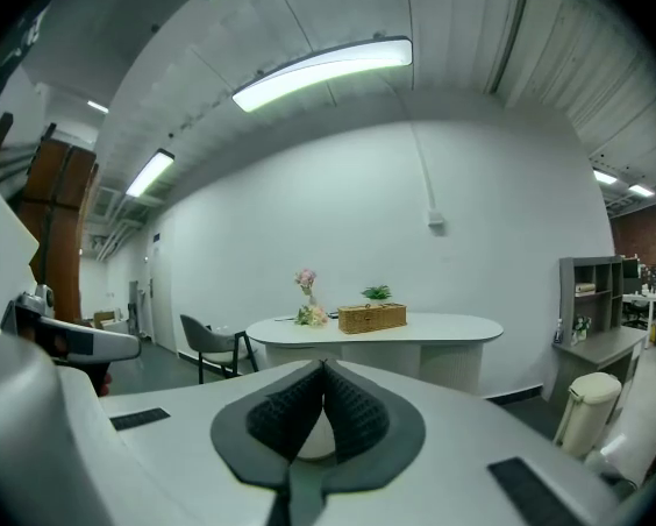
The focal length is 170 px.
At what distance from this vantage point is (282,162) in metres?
1.540

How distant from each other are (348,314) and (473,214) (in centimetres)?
109.6

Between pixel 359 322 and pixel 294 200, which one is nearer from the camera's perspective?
pixel 359 322

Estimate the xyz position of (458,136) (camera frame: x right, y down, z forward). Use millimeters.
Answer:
(1024, -1003, 1044)

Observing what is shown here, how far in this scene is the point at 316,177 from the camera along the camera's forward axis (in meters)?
1.394

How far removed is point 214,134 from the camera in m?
1.685

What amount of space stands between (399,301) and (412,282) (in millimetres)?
155

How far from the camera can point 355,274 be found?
1.218m

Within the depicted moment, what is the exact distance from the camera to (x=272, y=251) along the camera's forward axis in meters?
1.466

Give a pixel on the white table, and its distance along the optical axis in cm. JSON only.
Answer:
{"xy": [448, 326], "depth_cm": 66.6}

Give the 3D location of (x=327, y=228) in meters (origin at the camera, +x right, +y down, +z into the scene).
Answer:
(-0.004, -0.259, 1.318)

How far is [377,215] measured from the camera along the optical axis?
3.958 feet

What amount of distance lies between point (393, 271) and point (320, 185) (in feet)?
2.886

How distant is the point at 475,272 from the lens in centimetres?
96.1

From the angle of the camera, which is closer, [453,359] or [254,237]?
[453,359]

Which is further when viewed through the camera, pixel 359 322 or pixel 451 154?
pixel 451 154

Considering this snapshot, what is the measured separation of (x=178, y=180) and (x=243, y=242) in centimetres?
223.9

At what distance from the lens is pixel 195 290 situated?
6.002 feet
